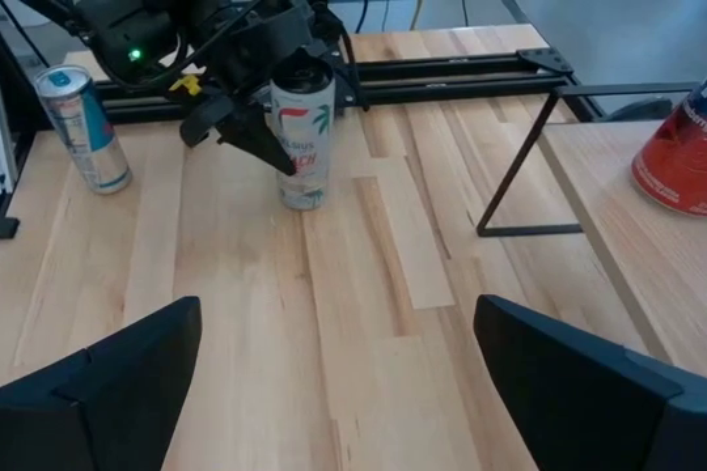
How far do I shift left or right to line up with the canned beverage at pixel (66, 90) in metres? Answer in JSON. Positive means right.
=> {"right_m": -0.229}
How far do I shift left or right to line up with the can at pixel (304, 77) in metres? Answer in JSON. Positive means right.
=> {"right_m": -0.009}
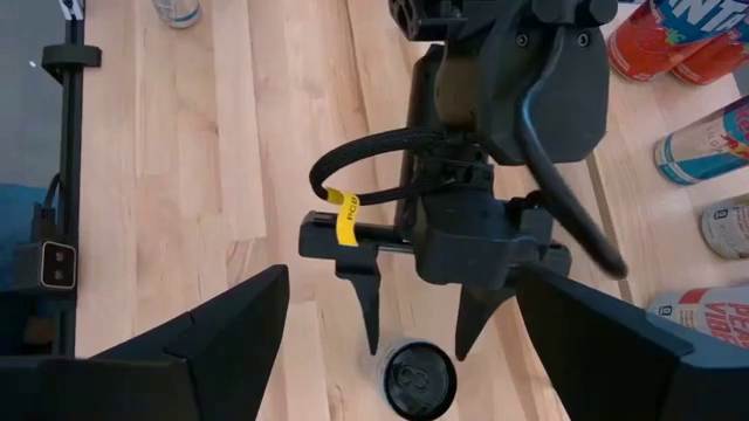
How far do I shift left or right to line up with the red can at pixel (721, 56) in metres? Answer in JSON. Use signs: + is right.
=> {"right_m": 0.320}
How far do I shift left or right to line up with the white can at pixel (708, 309) in metres? Answer in JSON. Count right as positive.
=> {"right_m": 0.229}
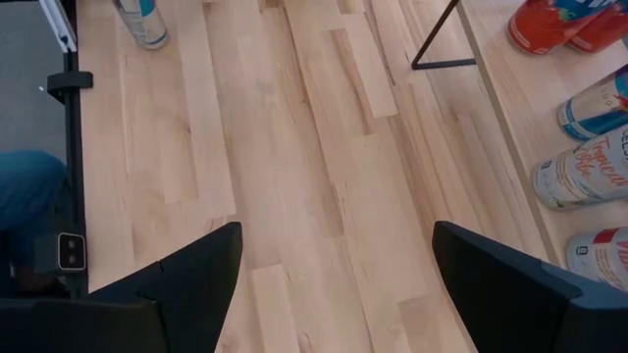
How far do I shift left or right to line up with the canned beverage at pixel (579, 179) in metres? Answer in JSON. Use signs: + is right.
=> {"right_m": 0.224}
How far do I shift left or right to line up with the red can at pixel (604, 30) in metres? Answer in JSON. Use signs: + is right.
=> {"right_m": 0.316}
